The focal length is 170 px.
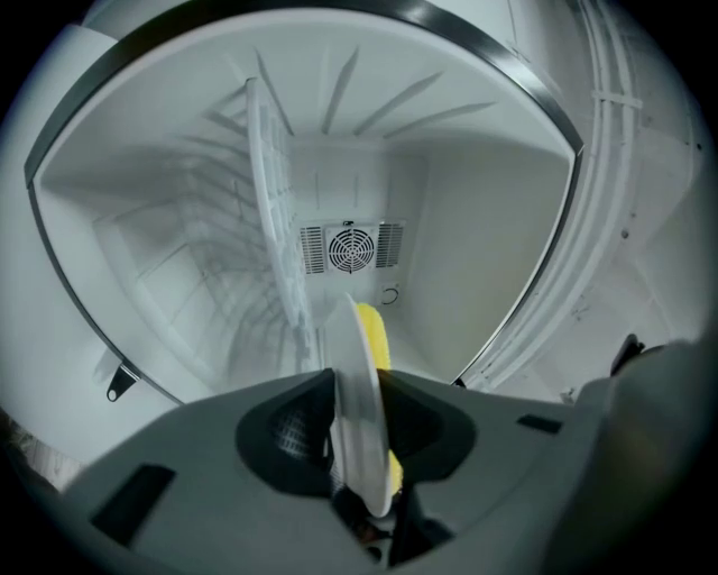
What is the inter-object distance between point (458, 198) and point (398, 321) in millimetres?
278

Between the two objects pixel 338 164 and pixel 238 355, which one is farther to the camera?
pixel 238 355

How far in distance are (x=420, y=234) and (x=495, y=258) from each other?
0.153 m

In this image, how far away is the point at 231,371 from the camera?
0.802 ft

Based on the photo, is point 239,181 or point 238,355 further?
point 238,355

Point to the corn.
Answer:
(375, 335)

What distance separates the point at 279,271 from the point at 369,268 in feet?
0.768

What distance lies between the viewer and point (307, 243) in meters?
0.267

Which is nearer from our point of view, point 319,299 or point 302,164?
point 302,164

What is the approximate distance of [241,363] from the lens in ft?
0.879

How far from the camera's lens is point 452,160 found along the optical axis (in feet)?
0.600

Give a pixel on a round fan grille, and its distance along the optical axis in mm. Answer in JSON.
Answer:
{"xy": [349, 248], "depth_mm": 282}

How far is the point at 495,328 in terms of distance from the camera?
0.176 metres

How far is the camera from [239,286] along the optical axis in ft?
0.908

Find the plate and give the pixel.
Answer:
[361, 422]

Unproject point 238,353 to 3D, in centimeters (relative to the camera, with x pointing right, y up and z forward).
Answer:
(-23.5, -12.6, 27.7)

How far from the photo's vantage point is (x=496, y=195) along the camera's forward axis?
0.476 feet

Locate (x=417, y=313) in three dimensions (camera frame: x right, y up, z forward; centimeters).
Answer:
(12.3, -5.3, 34.0)

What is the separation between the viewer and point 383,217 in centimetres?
27.1

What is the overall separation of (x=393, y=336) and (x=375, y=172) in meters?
0.310
